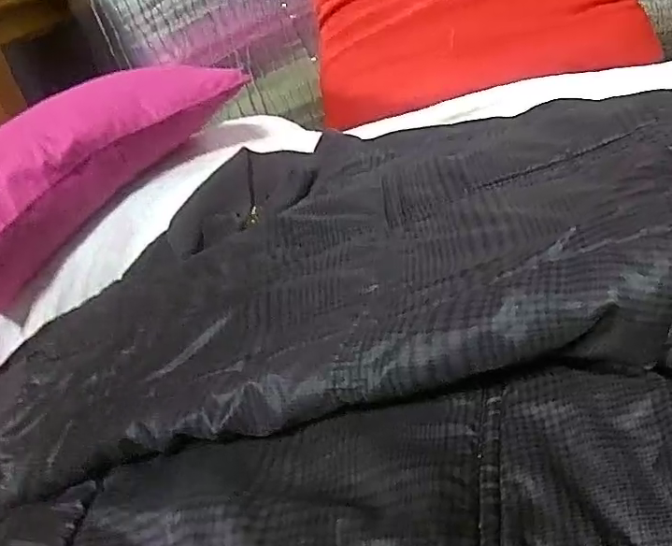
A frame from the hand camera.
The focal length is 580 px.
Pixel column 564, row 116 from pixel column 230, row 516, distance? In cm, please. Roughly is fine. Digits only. 23
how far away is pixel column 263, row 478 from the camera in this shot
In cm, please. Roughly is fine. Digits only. 17
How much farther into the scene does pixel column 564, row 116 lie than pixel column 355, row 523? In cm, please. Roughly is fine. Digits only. 13
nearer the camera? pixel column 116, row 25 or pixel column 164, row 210 pixel column 164, row 210
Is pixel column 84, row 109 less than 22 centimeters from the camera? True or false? false
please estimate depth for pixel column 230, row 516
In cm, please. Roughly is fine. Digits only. 16
